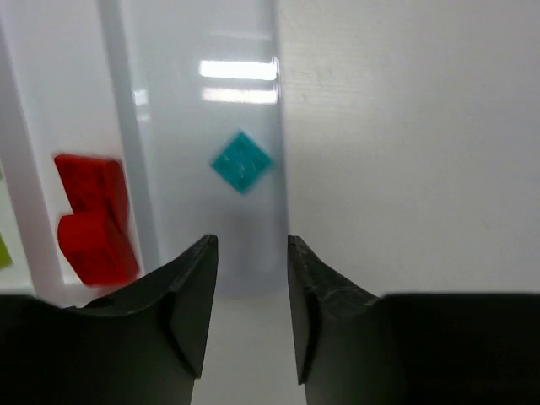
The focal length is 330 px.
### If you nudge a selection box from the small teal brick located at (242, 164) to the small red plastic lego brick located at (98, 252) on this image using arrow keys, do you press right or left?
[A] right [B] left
[B]

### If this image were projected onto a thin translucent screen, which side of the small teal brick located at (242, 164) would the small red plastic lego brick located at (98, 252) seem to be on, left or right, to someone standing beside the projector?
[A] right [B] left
[B]

